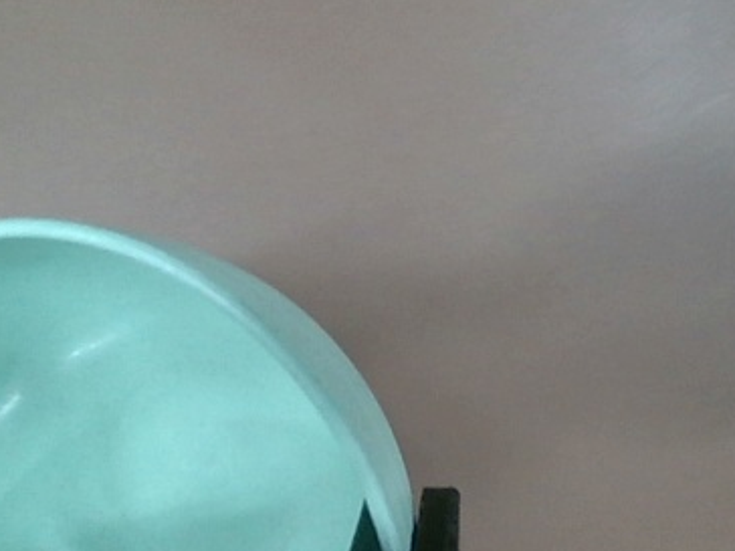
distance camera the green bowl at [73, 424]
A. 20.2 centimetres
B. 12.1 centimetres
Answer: A. 20.2 centimetres
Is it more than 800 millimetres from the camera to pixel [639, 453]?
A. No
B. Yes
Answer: A. No
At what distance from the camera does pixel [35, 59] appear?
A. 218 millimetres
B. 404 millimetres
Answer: B. 404 millimetres
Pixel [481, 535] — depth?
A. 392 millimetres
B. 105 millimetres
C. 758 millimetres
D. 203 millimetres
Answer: A. 392 millimetres
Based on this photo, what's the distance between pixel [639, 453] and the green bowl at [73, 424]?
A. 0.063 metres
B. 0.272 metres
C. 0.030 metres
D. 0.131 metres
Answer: B. 0.272 metres
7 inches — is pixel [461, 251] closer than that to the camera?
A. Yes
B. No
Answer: B. No
